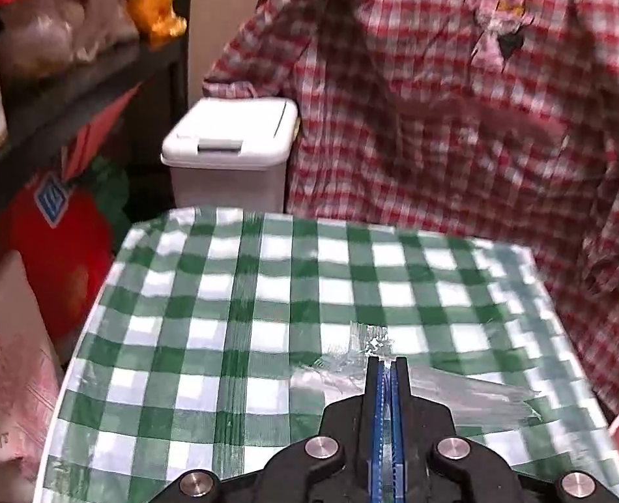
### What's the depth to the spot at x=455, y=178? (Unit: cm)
69.0 cm

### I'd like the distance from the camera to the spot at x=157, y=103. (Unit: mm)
696 mm

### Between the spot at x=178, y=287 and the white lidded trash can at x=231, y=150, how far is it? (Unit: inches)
9.9 in

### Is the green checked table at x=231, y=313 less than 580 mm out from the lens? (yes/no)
yes

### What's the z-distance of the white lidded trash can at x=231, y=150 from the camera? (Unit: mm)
551 mm

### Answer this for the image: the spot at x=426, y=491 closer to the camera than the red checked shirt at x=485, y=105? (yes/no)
yes

